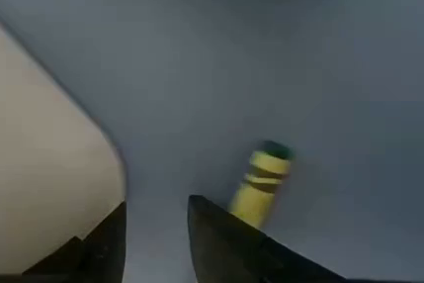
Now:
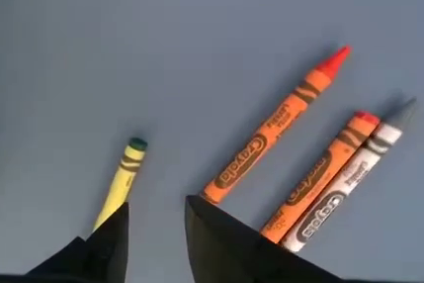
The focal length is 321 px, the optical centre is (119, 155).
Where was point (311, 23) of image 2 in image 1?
out of view
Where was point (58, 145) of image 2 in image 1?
[361, 248]
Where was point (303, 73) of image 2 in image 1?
out of view
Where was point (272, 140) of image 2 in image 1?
out of view
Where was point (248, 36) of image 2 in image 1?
out of view
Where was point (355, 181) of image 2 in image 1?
out of view
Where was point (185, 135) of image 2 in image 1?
out of view
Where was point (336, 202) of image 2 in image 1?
out of view
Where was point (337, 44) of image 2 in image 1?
out of view
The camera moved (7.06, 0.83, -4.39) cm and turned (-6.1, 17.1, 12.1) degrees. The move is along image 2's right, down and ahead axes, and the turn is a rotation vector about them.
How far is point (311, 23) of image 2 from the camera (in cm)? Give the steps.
In image 1: out of view, so can't triangulate
Depth ≈ 12.5 cm
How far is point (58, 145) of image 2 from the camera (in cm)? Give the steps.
In image 1: (361, 248)
Lens distortion: small
With the camera's turn undone = (361, 248) rotated by (6.1, -17.1, -12.1) degrees = (241, 166)
Disparity in x = 241 - 58 = 183 px
Pixels from centre = 241 - 119 = 122 px
Depth = (focal length · move right - pixels from centre · move ahead) / disparity = (321 · 7.06 - 122 · (-4.39)) / 183 = (2266.26 - (-535.58)) / 183 = 2801.84 / 183 = 15.3 cm
